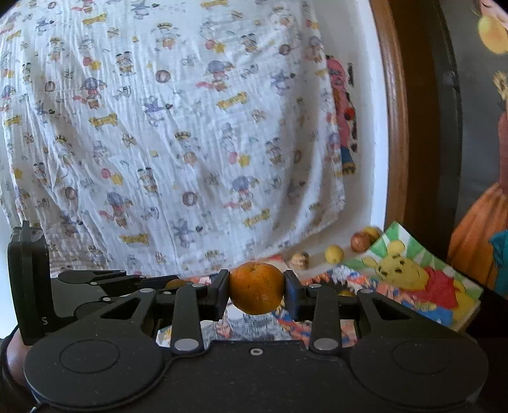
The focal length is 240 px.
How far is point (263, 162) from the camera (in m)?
0.56
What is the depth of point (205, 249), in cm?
58.4
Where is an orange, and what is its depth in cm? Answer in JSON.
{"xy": [256, 284], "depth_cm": 12.2}
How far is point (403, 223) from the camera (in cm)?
65.7
